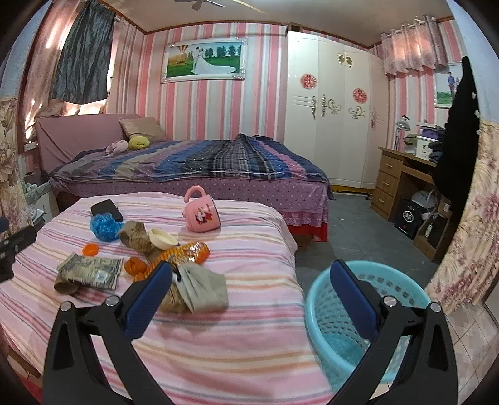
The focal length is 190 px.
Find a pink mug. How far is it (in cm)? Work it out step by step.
Location: (201, 215)
Edge pixels: (182, 214), (215, 204)
Size in pixels = √((215 − 182)² + (214 − 204)²) = 34 px
Physical size ≈ 7.6 cm
Depth = focal length × physical size / size in pixels = 190 × 7.6 / 34 = 42.5 cm
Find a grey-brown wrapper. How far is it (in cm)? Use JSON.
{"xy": [200, 291], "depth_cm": 22.2}
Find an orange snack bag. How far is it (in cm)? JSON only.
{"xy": [187, 251], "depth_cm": 32.2}
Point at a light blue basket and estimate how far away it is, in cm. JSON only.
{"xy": [402, 294], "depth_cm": 26.0}
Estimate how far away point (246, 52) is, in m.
2.265
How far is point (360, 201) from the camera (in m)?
2.187
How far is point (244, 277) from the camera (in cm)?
29.7
